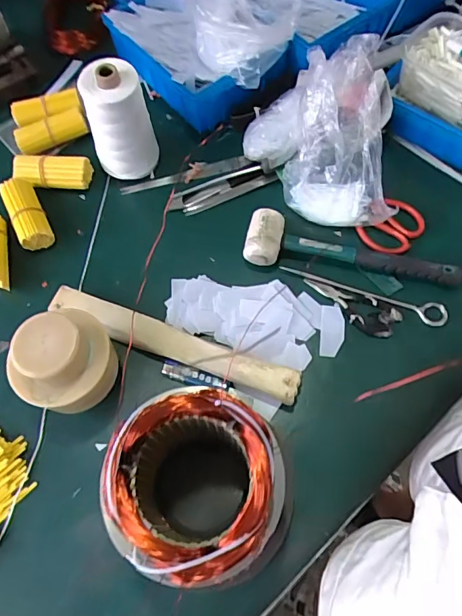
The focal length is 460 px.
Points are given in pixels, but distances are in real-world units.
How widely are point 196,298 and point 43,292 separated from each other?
213 millimetres

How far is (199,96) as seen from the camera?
654mm

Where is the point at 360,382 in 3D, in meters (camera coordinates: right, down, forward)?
(0.160, 0.092, 0.570)

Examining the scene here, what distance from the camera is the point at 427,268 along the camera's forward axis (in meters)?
0.600

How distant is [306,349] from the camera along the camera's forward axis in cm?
58.4

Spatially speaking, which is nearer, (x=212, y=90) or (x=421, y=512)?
(x=421, y=512)

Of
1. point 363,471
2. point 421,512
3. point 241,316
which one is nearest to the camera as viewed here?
point 421,512

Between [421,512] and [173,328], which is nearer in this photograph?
[421,512]

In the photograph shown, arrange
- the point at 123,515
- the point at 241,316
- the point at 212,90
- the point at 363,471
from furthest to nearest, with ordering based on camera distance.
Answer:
the point at 212,90 > the point at 241,316 > the point at 363,471 > the point at 123,515

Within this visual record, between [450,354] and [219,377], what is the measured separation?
29.0cm

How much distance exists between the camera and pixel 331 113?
0.567m

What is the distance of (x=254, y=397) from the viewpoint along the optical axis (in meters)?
0.562

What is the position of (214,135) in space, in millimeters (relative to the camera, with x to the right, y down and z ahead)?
(-26, -278, 722)

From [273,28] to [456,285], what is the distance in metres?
0.434

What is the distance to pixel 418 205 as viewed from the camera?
0.653 m

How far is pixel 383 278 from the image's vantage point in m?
0.614

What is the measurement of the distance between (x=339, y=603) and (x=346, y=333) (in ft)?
0.984

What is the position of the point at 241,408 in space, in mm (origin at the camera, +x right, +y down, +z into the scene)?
(9, 86, 394)

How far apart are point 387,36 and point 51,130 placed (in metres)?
0.596

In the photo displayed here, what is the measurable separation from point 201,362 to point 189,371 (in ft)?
0.079

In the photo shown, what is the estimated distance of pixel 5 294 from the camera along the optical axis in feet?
2.017

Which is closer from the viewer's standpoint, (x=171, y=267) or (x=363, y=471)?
(x=363, y=471)

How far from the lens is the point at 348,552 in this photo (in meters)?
0.549
